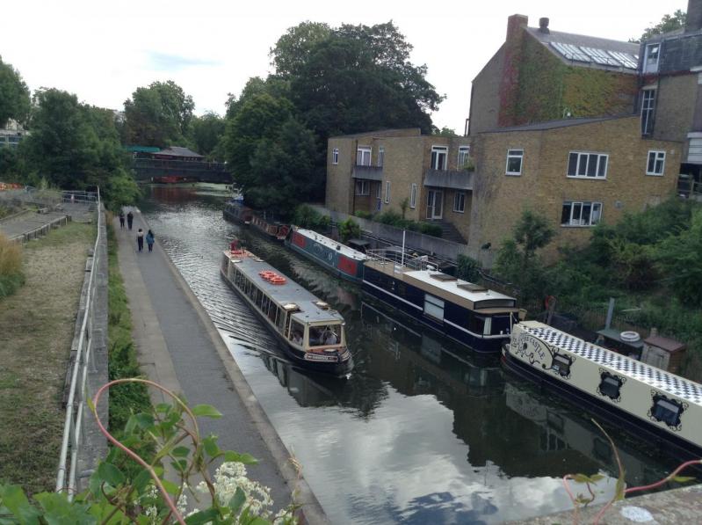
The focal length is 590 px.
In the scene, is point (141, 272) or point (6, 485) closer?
point (6, 485)

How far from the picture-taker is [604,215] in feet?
95.2

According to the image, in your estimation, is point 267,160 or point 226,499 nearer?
point 226,499

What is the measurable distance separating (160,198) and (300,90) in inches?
1126

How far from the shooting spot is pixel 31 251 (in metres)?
23.7

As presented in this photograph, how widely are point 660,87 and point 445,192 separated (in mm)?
13680

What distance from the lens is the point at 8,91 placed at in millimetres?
65438

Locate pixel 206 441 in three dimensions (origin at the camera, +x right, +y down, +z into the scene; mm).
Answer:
(-613, 754, 2488)

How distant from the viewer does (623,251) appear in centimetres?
2434

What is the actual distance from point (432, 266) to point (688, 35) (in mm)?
18783

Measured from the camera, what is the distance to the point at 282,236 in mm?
44562

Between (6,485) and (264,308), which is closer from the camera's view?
(6,485)

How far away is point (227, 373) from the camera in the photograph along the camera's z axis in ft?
53.9

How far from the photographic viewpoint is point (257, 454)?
1193 centimetres

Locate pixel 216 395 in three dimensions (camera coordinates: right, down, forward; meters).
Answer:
(-3.40, 3.36, 14.89)

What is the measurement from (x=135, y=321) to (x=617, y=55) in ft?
114

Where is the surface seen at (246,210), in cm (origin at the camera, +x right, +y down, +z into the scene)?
(-954, -473, 5372)

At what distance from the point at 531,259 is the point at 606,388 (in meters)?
8.13

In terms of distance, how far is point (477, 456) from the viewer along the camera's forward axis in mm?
15000

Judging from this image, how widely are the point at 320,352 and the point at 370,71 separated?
39.7 metres

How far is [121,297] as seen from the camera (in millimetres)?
22234

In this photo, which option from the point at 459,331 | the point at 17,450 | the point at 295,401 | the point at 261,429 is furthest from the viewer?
the point at 459,331

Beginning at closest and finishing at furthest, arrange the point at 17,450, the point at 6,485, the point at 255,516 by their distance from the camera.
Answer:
the point at 6,485 → the point at 255,516 → the point at 17,450
